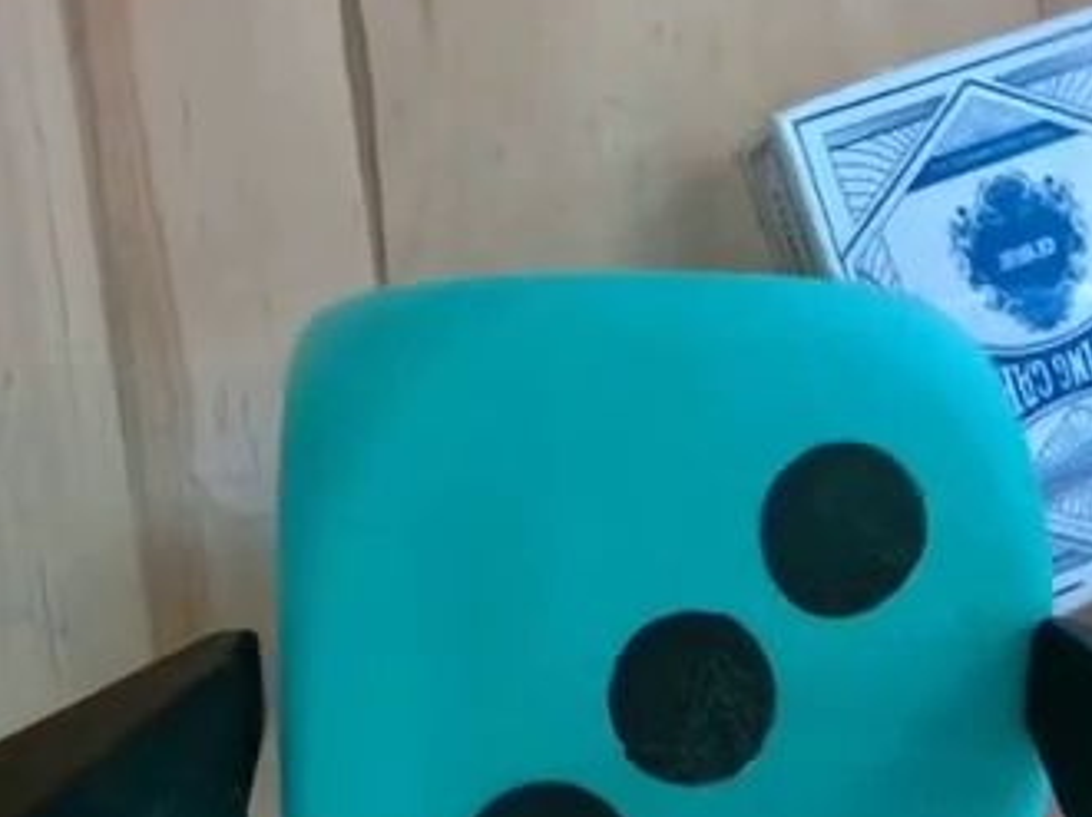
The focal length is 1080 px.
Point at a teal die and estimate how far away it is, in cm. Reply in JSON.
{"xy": [656, 676], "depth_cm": 10.4}
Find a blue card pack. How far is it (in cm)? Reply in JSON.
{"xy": [1040, 262], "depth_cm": 17.6}
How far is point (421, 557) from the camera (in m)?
0.10
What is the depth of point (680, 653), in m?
0.10
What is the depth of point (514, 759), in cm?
10.2
